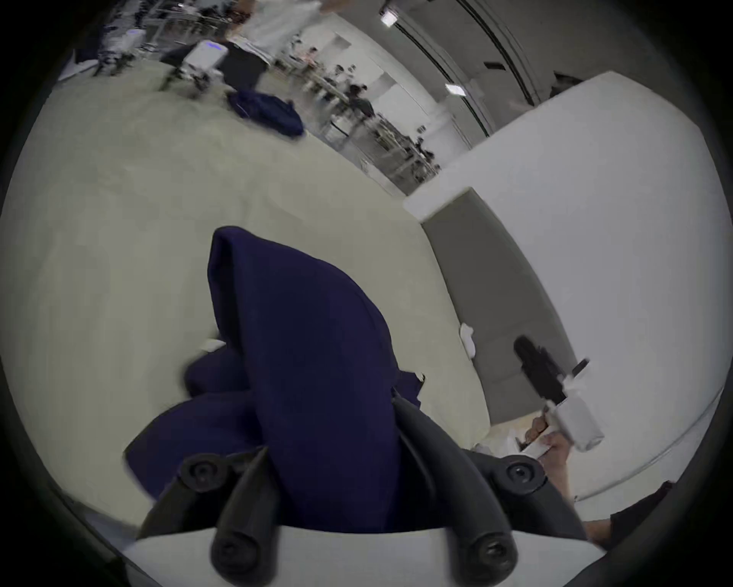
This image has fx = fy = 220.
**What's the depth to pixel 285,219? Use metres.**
0.384m

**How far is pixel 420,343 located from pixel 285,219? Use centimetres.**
42.2cm

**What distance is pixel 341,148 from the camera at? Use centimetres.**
269.7cm

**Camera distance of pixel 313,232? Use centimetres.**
42.9cm

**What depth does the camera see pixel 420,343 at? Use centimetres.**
52.9cm

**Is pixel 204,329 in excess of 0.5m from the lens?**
nope

